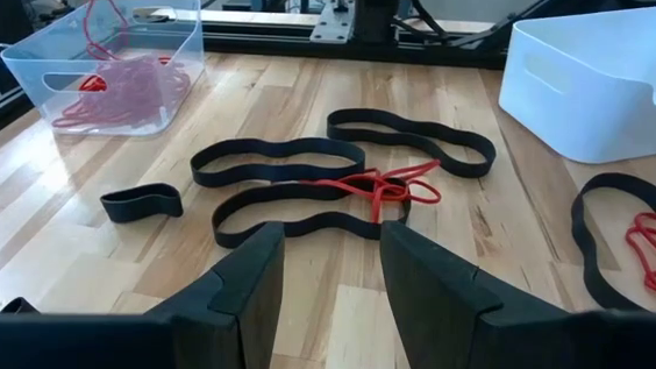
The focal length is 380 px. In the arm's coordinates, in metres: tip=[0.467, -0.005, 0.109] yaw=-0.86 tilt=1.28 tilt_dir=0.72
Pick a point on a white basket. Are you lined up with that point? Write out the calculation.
White basket: pixel (587, 71)
Where the gripper would land if it went straight down: below the picture
Offset right in the picture: about 0.204 m
Offset up in the picture: about 0.197 m
Picture right, in the arm's axes = (cos(yaw), sin(yaw)) = (cos(-0.86), sin(-0.86)) = (0.652, -0.758)
Picture up, in the arm's axes = (-sin(yaw), cos(yaw)) = (0.758, 0.652)
Move = offset right * picture right + offset up * picture up = 0.204 * (0.652, -0.758) + 0.197 * (0.758, 0.652) = (0.282, -0.026) m
Target = tip + move = (0.467, -0.005) + (0.282, -0.026) = (0.749, -0.031) m
Distance to move = sqrt(0.282^2 + (-0.026)^2) = 0.283 m
Lined up (within 0.02 m)? 0.283 >= 0.02, so no
